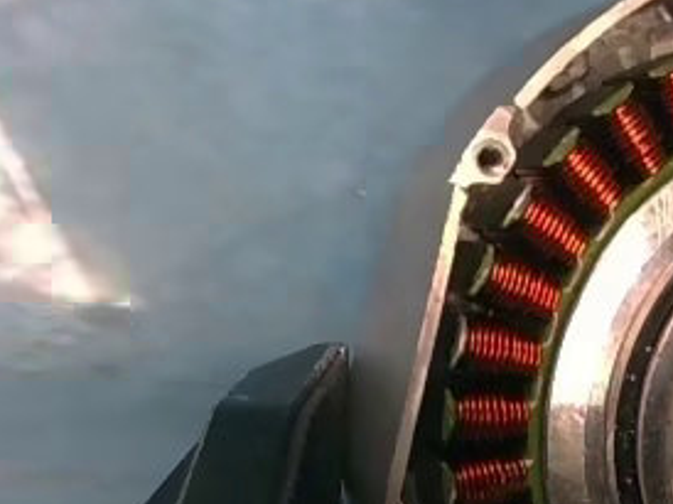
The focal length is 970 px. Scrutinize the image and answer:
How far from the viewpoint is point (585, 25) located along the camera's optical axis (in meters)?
0.098

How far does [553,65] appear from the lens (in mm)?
94

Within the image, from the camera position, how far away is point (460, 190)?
0.089m

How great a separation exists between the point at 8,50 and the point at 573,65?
60 millimetres

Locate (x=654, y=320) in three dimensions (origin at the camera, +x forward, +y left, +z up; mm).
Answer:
(99, -33, -7)

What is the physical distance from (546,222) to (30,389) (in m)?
0.056

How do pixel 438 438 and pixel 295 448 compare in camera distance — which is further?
pixel 438 438

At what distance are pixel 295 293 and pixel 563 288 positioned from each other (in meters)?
0.030

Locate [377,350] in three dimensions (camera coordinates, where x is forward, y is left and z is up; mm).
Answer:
(97, -4, -10)

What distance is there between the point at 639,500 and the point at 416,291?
0.111 feet

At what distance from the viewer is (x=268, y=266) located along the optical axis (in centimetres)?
11.1

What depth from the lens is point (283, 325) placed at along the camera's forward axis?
11.0 cm

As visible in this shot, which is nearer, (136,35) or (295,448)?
(295,448)

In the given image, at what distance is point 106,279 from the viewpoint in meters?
0.108

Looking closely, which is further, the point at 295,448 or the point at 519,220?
the point at 519,220

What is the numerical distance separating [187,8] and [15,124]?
23 millimetres

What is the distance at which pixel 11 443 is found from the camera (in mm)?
103

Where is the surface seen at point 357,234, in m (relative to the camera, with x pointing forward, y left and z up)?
(0.113, -0.003, 0.002)

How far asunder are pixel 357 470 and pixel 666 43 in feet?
0.184

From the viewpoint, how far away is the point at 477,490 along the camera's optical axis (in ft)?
0.321

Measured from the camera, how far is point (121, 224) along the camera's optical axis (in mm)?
109
